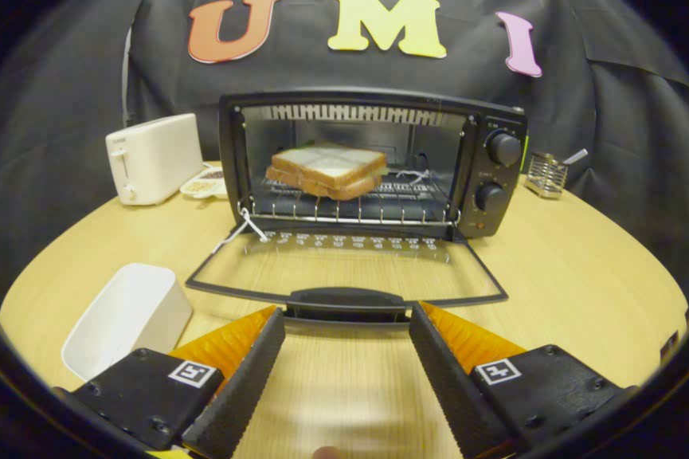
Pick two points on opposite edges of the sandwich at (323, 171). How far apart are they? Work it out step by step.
True size ~ 12.8 cm
Opposite edges: (269, 166), (381, 177)
Size in pixels = sqrt((381 - 269)**2 + (177 - 166)**2) = 113 px
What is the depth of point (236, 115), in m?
0.227
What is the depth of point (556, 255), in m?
0.266
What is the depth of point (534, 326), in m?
0.161
